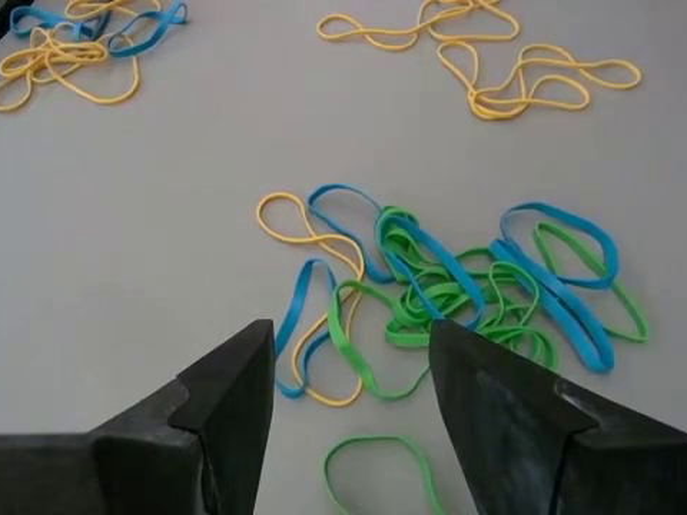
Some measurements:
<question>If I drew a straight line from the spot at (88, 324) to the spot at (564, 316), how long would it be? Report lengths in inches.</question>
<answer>9.8 inches</answer>
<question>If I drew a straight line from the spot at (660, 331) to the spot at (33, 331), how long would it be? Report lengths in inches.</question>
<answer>13.0 inches</answer>
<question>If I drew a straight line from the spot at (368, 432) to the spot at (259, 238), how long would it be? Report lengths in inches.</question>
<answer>4.8 inches</answer>
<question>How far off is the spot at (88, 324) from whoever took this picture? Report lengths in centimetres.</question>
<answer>23.9 centimetres</answer>
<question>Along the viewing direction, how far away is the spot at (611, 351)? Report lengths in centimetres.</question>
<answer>23.2 centimetres</answer>
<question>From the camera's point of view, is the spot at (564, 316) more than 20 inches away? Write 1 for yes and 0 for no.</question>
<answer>0</answer>
